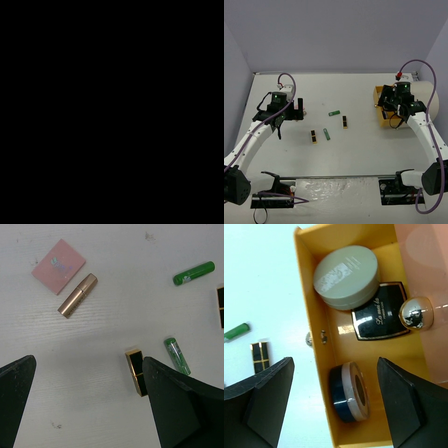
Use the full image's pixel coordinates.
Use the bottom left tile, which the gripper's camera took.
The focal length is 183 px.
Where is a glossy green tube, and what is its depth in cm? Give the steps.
Location: (194, 273)
Edge pixels: (173, 281), (214, 264)
Size in pixels = √((214 − 173)² + (281 − 264)²) = 44 px
Physical size ≈ 7.2 cm
Distance from the camera = focal length × physical size / size in pixels = 183 × 7.2 / 44 = 29.9 cm
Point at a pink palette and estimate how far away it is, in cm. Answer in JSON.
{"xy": [58, 266], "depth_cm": 28.6}
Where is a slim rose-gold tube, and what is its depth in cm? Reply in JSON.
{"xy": [77, 295], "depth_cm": 28.2}
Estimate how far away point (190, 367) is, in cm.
32.3
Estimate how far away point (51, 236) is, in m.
0.291
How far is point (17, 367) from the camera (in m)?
0.118
